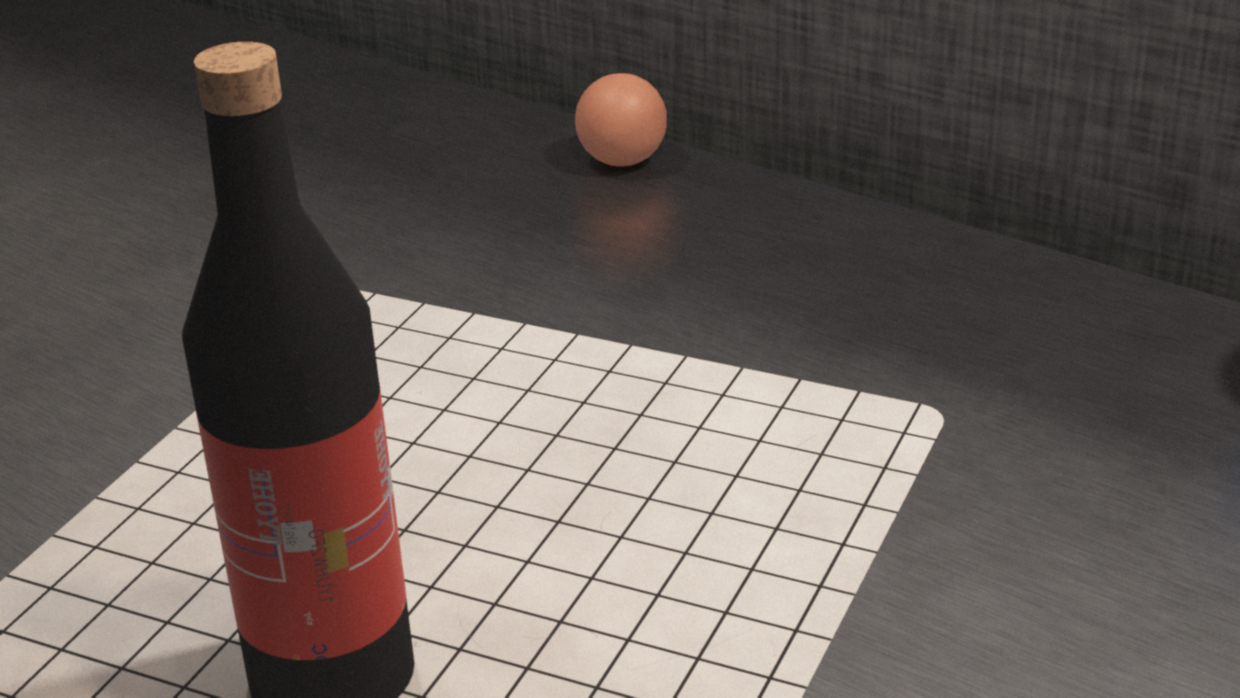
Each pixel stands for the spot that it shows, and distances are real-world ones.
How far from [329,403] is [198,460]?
288mm

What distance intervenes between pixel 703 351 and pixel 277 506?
1.242 ft

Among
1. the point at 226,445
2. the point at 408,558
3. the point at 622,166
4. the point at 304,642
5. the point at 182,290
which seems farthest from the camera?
the point at 622,166

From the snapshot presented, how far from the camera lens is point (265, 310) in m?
0.696

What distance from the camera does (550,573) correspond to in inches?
34.80

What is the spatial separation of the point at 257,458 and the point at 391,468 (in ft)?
0.807

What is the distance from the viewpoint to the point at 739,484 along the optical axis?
942 mm

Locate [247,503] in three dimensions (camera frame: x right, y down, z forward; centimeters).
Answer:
(-15.2, 6.3, 73.6)

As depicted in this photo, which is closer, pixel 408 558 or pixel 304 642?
pixel 304 642

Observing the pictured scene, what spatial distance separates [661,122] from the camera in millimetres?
1245

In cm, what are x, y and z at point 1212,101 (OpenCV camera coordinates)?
(35.9, -15.0, 109.2)

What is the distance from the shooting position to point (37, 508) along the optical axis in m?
0.946

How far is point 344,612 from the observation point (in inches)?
30.22

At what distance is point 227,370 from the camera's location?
70.2 cm

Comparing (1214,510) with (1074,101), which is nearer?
(1214,510)

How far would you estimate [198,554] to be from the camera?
0.907 meters

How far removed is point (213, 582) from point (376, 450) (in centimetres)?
18.4
